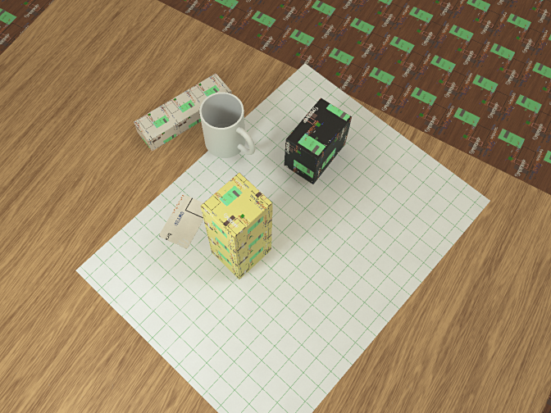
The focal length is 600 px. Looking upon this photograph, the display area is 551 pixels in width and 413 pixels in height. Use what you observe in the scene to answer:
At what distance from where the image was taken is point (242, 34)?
7.081ft

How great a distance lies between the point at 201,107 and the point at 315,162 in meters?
0.209

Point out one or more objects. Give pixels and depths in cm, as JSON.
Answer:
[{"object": "card", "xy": [183, 222], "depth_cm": 100.6}, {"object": "mug", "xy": [223, 116], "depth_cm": 106.2}, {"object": "box", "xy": [316, 140], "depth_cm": 96.9}]

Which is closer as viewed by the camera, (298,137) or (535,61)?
(298,137)

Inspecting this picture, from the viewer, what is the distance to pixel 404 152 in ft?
3.506

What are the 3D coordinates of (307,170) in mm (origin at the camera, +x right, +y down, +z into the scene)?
(55, -61, 1007)

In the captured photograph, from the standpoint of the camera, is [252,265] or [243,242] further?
[252,265]

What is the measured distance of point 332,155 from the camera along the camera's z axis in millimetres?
1033

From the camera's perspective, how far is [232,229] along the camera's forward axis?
2.621 ft

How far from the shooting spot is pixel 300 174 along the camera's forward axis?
3.405 ft

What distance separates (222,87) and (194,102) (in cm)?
5.9

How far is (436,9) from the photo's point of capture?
2223 mm

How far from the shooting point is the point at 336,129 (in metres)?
0.978

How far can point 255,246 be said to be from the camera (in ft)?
2.955

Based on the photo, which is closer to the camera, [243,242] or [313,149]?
[243,242]

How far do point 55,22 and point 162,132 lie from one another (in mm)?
361

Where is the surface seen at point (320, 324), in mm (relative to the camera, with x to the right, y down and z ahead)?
(70, 186, 940)

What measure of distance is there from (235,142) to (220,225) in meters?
0.254
